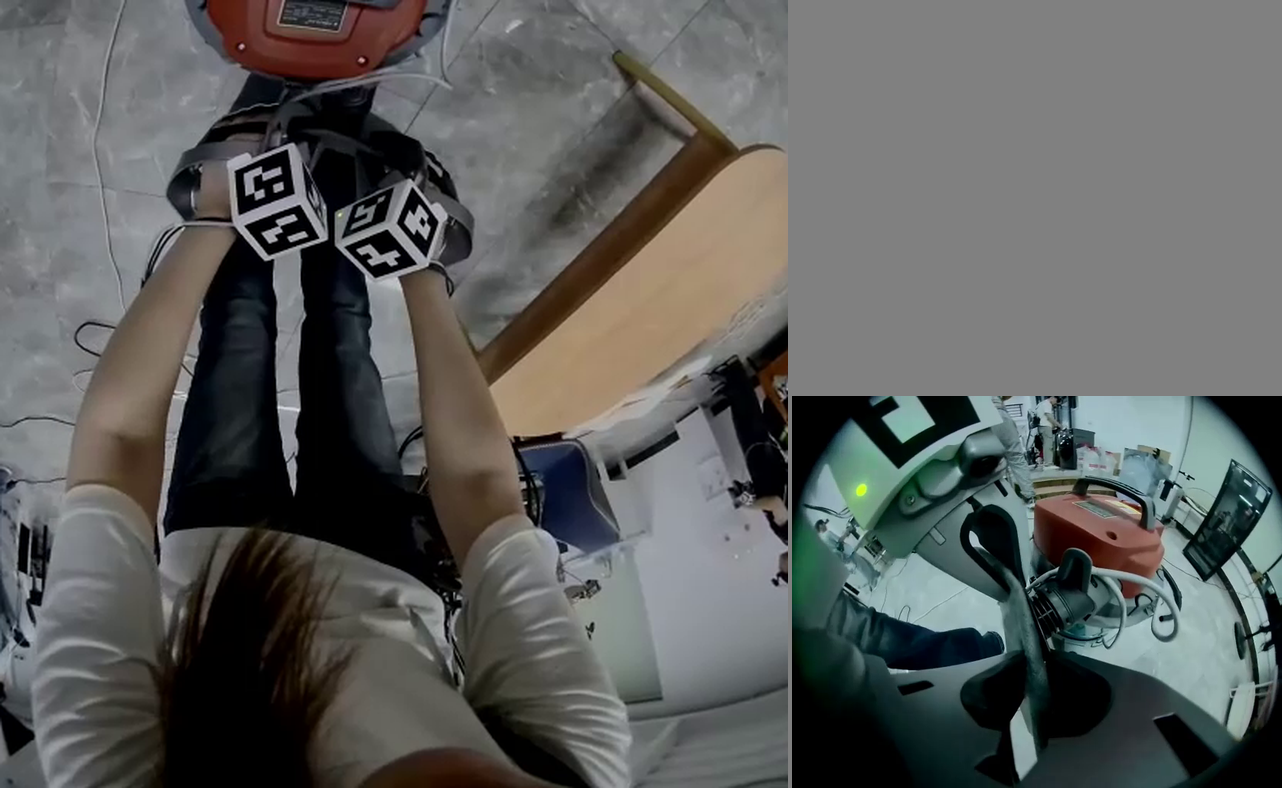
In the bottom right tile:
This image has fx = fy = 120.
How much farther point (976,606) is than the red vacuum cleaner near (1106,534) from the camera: 0.52 m.
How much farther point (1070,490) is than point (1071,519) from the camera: 1.10 m.
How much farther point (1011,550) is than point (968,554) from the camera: 0.03 m.
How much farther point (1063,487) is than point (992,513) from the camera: 1.21 m.
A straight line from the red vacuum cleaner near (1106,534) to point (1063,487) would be 1.92 m long.
